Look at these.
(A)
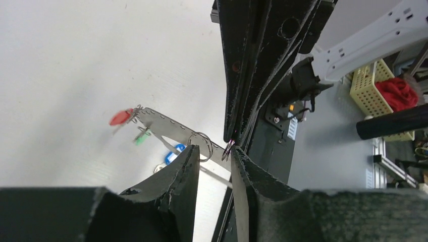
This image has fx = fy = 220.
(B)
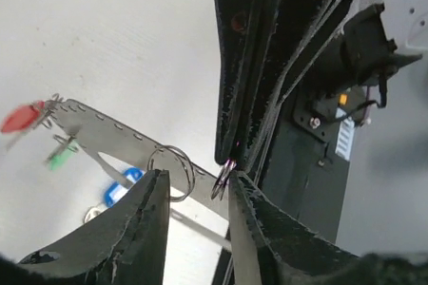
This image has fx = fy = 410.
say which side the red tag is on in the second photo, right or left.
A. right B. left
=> B
